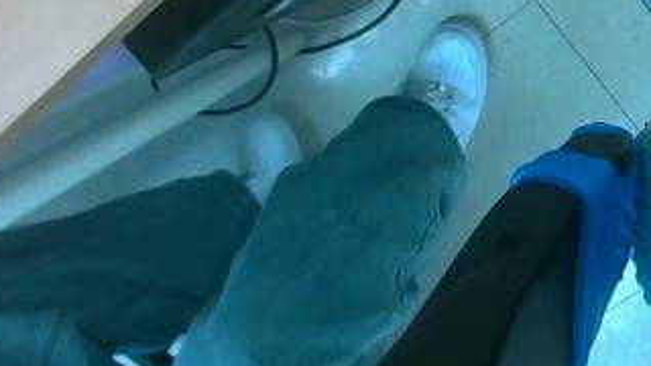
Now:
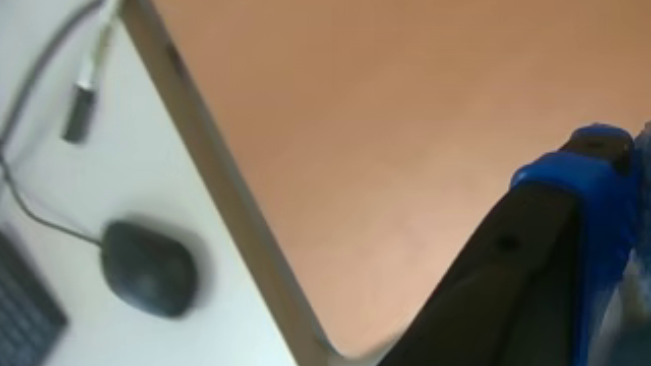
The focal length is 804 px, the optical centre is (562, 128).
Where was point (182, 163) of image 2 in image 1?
out of view
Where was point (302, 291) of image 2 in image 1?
out of view
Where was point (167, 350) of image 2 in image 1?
out of view
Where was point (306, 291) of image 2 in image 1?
out of view
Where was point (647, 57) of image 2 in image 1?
out of view
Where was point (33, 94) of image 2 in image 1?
out of view
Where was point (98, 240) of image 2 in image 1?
out of view
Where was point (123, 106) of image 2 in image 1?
out of view
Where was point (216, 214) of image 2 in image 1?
out of view
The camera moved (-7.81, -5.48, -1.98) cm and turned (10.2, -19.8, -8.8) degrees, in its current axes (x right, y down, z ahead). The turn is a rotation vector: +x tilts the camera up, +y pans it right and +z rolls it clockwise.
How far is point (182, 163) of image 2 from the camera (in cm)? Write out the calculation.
Match in image 1: out of view, so can't triangulate
Depth by eye: about 57.7 cm
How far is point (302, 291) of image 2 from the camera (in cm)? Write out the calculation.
Match in image 1: out of view, so can't triangulate
Depth by eye: about 56.3 cm
